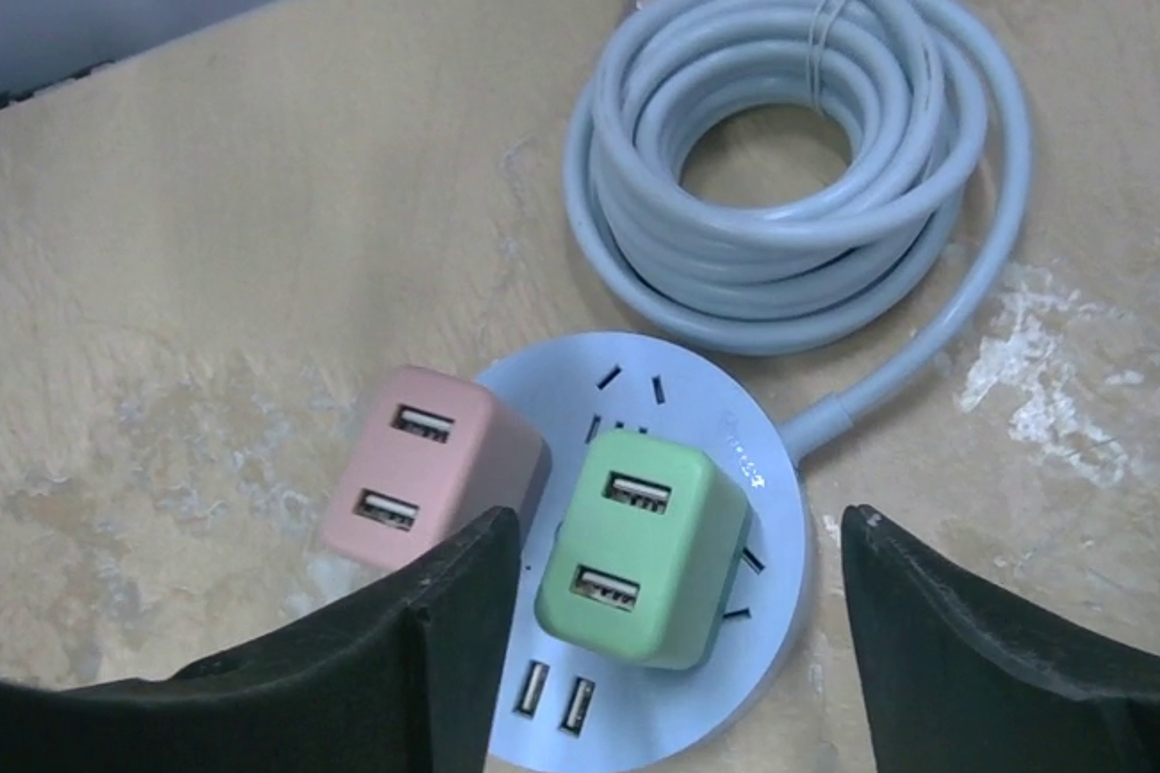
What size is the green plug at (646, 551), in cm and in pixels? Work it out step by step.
Physical size ≈ 3.9 cm
Opposite edges: (613, 656), (680, 445)
Size in the image = sqrt((680 - 613)^2 + (656 - 445)^2) = 221 px
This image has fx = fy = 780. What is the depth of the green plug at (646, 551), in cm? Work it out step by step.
Depth = focal length * physical size / size in the image = 780 * 3.9 / 221 = 13.8 cm
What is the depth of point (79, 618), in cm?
24.6
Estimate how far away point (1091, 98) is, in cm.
22.3
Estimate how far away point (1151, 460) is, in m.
0.194
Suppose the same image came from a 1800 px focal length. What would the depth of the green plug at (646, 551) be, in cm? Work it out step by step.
Depth = focal length * physical size / size in the image = 1800 * 3.9 / 221 = 31.8 cm
